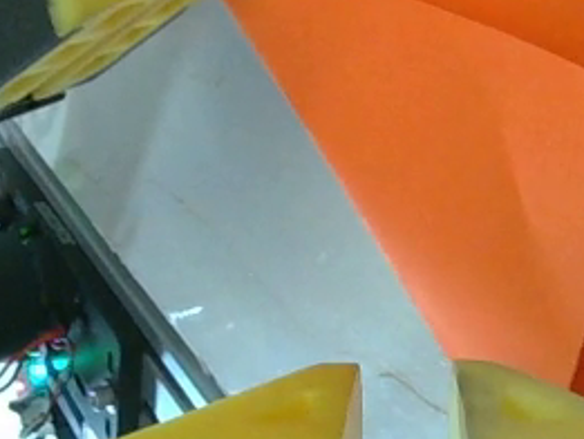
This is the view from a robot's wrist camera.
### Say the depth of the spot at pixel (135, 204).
36.4 cm

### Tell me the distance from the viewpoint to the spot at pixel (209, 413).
8.3 cm

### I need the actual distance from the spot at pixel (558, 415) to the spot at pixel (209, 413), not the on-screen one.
3.1 cm

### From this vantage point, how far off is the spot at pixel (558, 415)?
7.9 cm

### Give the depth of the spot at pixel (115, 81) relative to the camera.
36.1 cm

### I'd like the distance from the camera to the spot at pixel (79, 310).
42.2 cm

